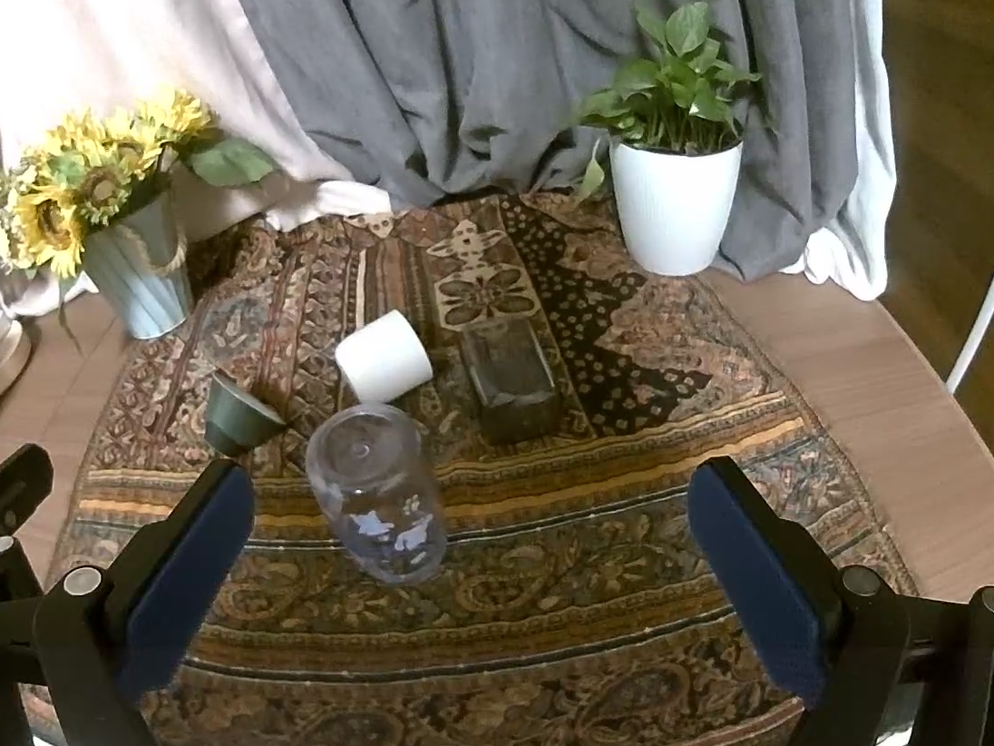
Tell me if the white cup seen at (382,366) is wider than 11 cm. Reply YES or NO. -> NO.
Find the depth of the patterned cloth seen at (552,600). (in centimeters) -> Depth: 31.8 cm.
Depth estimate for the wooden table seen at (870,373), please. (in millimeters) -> Estimated at 425 mm.
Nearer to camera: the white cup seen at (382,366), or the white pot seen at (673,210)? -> Looks like the white cup.
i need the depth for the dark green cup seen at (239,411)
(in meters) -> 0.416 m, roughly.
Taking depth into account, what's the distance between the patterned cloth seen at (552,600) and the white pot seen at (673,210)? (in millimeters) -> 377 mm
